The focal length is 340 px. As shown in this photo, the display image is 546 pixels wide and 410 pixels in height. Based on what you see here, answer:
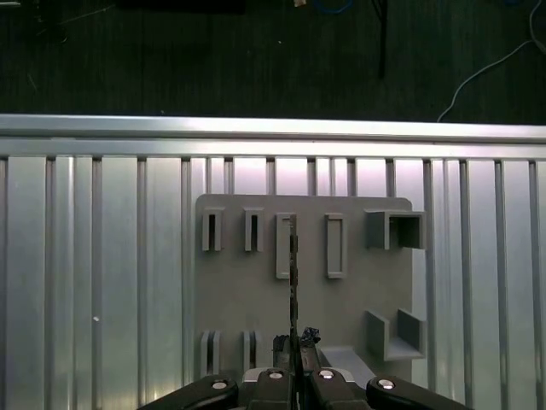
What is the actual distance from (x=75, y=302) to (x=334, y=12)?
1.262 meters

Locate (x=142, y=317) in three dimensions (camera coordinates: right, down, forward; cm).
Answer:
(-11.8, 9.7, 30.5)

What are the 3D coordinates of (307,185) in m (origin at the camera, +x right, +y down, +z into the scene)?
(0.034, -0.023, 0.324)

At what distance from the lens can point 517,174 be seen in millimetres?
350

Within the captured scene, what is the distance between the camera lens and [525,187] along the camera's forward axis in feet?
1.149

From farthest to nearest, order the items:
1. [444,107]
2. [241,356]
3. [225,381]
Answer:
[444,107]
[241,356]
[225,381]

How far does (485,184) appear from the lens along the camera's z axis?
13.60 inches

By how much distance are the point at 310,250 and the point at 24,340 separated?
266 millimetres

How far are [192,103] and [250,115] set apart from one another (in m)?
0.195

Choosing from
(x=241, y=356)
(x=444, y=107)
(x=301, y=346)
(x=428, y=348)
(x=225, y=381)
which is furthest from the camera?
(x=444, y=107)

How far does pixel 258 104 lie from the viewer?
45.09 inches

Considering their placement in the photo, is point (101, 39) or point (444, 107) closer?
point (101, 39)

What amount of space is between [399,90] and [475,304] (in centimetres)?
106.0

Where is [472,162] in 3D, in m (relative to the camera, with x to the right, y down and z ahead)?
(0.206, -0.048, 0.345)

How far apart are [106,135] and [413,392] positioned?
309 mm

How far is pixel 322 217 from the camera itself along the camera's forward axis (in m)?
0.317

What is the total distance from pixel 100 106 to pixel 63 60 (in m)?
0.188

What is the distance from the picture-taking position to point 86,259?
0.301 m

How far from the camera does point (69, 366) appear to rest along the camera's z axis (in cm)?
29.7

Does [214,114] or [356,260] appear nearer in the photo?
[356,260]

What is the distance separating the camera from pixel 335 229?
0.310 metres

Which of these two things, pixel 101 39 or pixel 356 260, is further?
pixel 101 39

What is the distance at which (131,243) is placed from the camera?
305 mm
